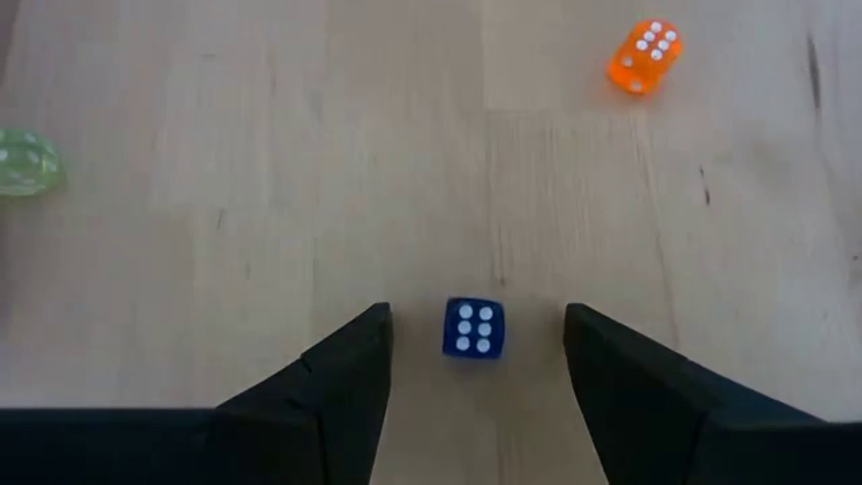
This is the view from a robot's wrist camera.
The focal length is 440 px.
Tell me how wide the small blue die at (473, 328) is. Report lengths in cm.
Answer:
~1.5 centimeters
Tell me the distance from the viewpoint to the small blue die at (473, 328). Report lengths in cm.
Answer:
~10.9 centimeters
Need depth of the small orange die at (644, 57) from the camera. Report lengths in cm.
Answer:
~12.0 centimeters
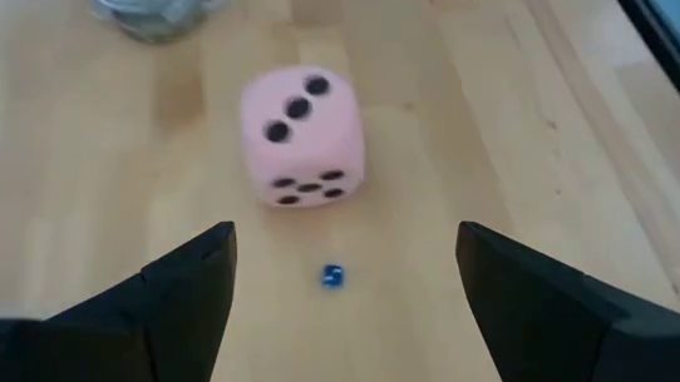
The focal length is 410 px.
Tell me how wide the lone die at (301, 138) is. Report lengths in cm.
Answer:
~8.1 centimeters
Tell me the distance from the viewpoint to the lone die at (301, 138). Report lengths in cm.
Answer:
~26.8 centimeters
Need depth of the tiny blue die at (331, 277) from the camera. Report lengths in cm.
Answer:
~30.1 centimeters
